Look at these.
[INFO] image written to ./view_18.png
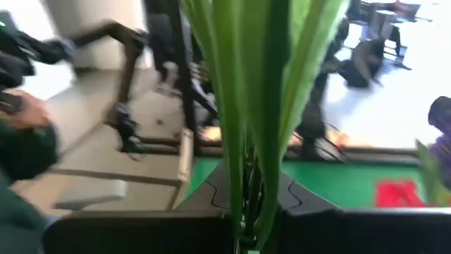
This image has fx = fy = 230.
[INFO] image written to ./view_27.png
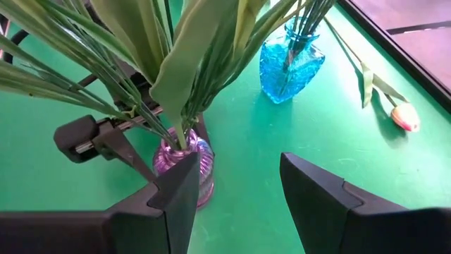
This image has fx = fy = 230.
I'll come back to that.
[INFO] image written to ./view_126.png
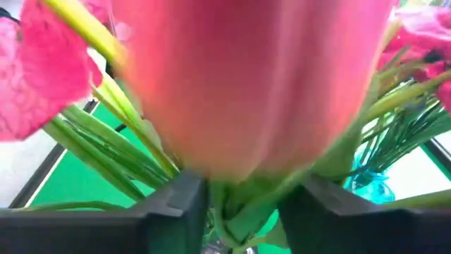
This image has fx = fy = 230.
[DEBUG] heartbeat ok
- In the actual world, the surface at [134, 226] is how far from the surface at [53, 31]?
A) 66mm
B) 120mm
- A
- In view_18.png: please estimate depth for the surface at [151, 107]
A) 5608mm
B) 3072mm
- B
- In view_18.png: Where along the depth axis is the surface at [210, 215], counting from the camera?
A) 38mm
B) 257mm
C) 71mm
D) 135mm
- A
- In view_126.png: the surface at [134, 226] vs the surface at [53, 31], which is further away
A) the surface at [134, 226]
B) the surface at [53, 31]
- B
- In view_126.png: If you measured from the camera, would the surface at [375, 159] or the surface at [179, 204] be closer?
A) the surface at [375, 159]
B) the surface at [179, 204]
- B
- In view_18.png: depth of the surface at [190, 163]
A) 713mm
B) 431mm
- A
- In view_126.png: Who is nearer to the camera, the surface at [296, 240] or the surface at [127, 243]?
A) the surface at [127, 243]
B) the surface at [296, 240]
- A
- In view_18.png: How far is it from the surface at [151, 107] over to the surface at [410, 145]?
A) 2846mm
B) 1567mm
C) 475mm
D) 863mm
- A
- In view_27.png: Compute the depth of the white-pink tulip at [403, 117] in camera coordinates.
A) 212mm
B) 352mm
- B
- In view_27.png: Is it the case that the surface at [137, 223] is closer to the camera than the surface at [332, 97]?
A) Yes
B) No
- A
